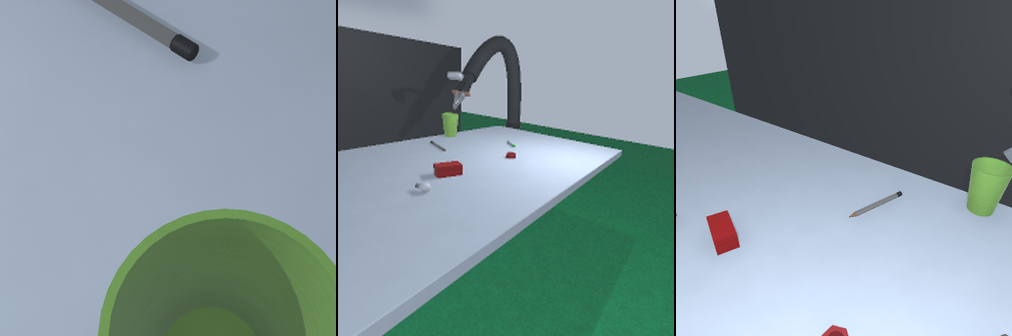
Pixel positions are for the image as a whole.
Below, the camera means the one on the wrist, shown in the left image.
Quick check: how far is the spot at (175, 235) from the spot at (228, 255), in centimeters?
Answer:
3.3
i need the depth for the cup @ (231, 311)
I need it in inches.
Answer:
9.5
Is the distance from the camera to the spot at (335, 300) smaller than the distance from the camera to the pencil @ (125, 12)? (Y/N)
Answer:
Y.
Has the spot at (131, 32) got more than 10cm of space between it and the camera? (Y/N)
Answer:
Y.
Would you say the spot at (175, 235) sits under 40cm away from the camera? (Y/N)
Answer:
Y.
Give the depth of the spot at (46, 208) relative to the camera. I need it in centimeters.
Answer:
27.0
